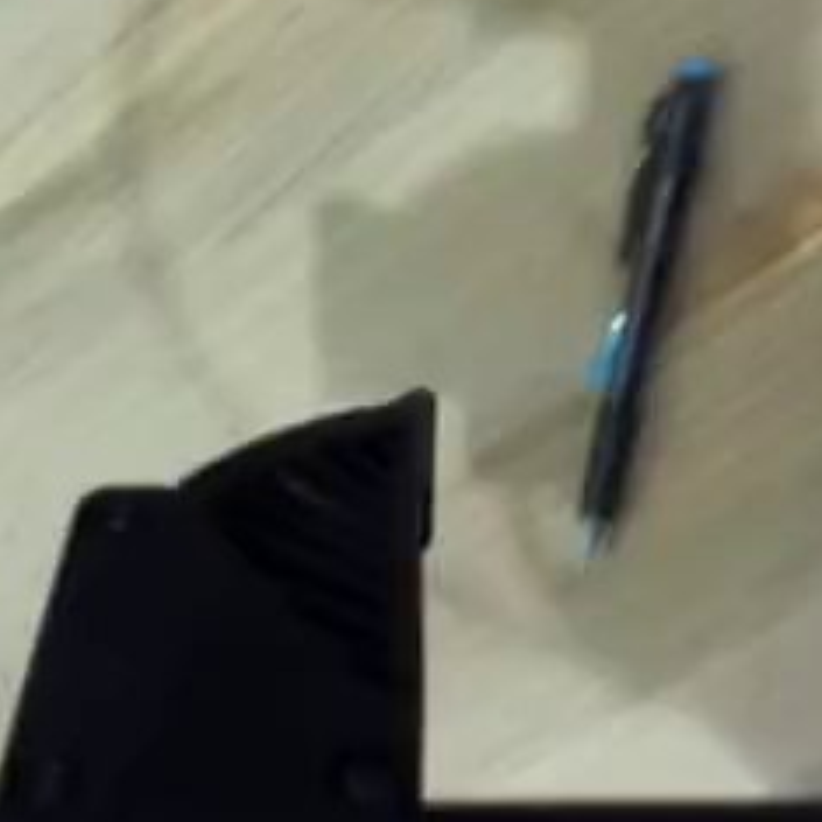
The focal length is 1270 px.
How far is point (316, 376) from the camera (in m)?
0.370
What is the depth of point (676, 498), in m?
0.368
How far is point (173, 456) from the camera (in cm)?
38.0
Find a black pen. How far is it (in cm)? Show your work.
Position in the image: (680, 120)
Edges: (584, 535), (694, 61)
Size in the image = √((694 − 584)² + (535 − 61)²) = 487 px
Physical size ≈ 13.5 cm
Distance = focal length × physical size ÷ size in the image = 1270 × 13.5 ÷ 487 = 35.2 cm
